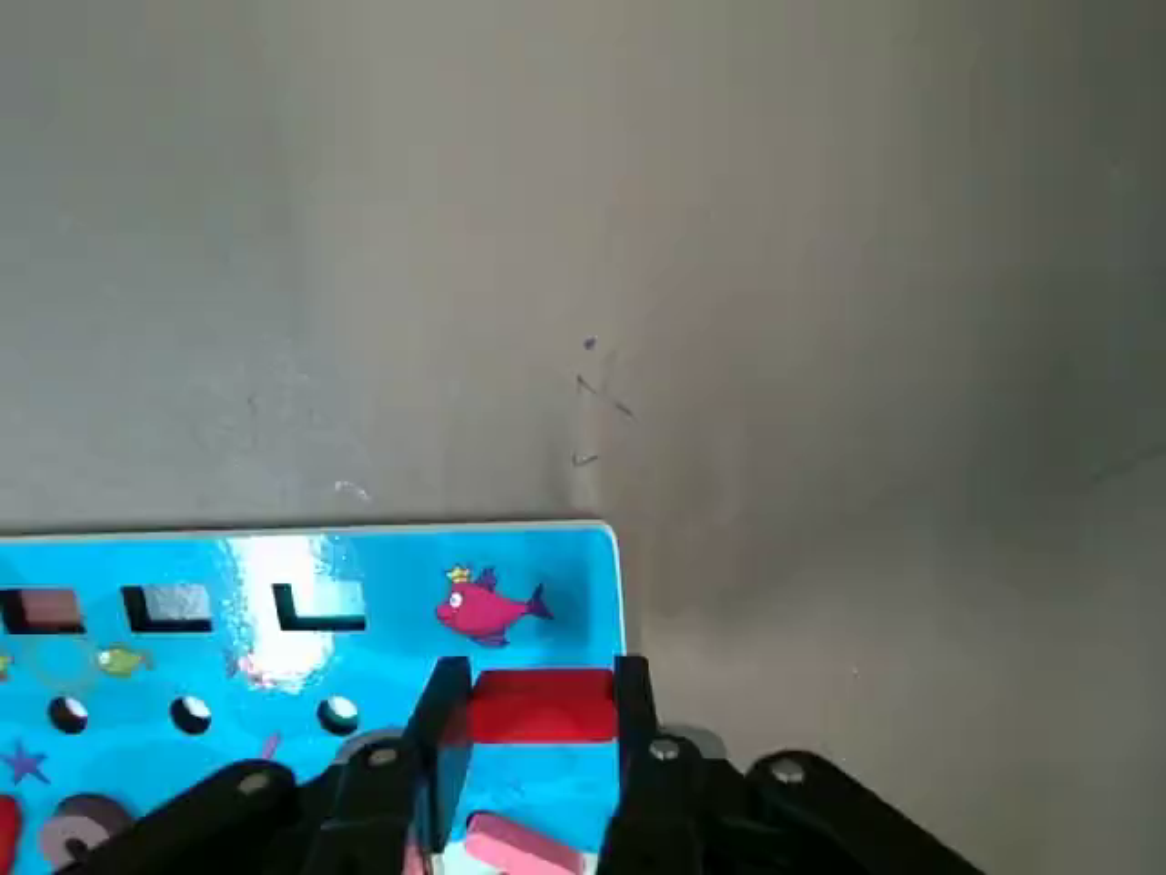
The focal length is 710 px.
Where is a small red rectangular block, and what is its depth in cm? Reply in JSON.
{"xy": [520, 706], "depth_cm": 15.0}
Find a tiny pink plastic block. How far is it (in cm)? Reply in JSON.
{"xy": [500, 843], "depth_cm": 18.8}
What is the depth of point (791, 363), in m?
0.17
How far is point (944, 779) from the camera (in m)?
0.18
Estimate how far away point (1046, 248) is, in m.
0.15
